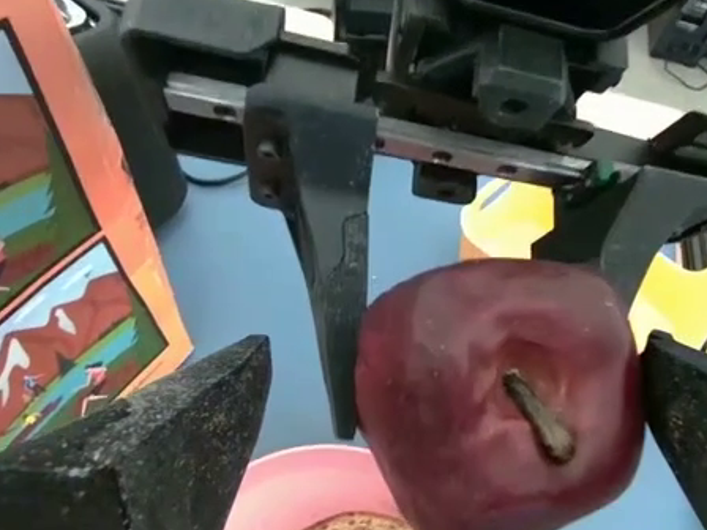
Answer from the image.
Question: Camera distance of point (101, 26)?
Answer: 329 millimetres

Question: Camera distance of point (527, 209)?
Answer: 424 millimetres

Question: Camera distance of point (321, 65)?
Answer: 118 millimetres

